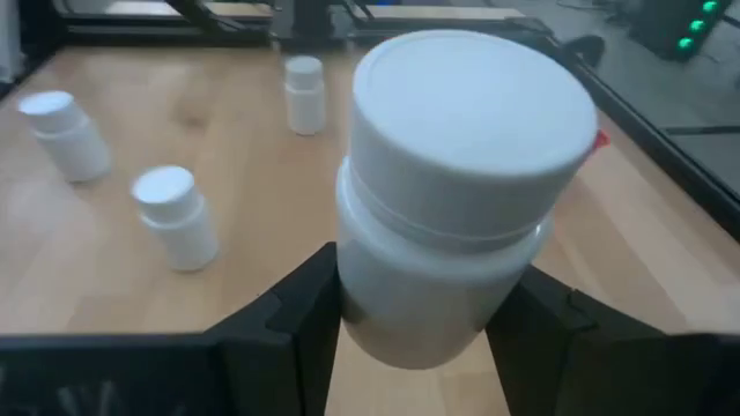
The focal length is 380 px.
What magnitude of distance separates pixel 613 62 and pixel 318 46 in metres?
3.070

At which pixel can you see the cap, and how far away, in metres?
(474, 104), 0.058 metres

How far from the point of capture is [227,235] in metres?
0.306

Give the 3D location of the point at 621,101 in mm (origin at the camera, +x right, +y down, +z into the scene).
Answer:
(319, -137, 470)

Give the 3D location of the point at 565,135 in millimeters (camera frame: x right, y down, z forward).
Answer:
(29, -11, 54)

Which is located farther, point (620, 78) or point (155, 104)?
point (620, 78)

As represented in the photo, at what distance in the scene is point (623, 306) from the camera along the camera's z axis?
277 millimetres

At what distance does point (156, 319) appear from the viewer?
0.825ft

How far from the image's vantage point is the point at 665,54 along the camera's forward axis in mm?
2951

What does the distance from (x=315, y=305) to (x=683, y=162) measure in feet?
1.512

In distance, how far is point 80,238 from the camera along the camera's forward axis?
0.296 m

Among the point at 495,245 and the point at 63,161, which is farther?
the point at 63,161

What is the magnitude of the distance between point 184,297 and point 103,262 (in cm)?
7.5

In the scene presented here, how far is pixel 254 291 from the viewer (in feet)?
0.888

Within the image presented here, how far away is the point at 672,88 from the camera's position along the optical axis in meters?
2.546

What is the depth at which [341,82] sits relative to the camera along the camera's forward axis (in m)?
0.503

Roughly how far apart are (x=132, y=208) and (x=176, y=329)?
0.133m

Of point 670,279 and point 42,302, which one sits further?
point 670,279
